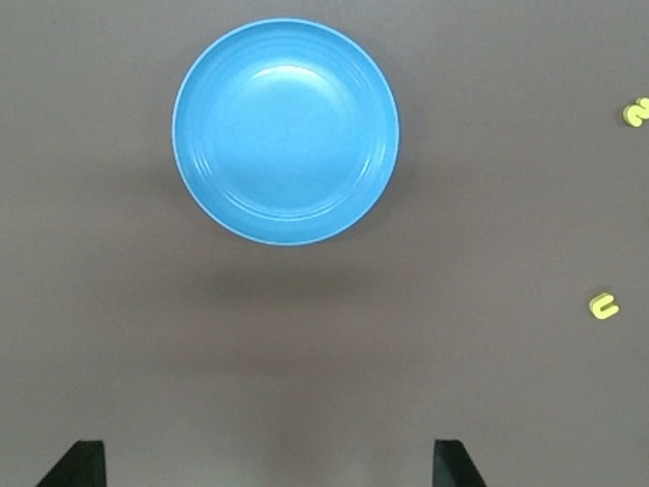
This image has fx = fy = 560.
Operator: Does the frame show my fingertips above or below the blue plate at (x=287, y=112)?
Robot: below
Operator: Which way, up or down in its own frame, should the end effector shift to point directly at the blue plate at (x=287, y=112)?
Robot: up
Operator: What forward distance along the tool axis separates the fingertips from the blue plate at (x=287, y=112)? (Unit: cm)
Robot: 34.6 centimeters
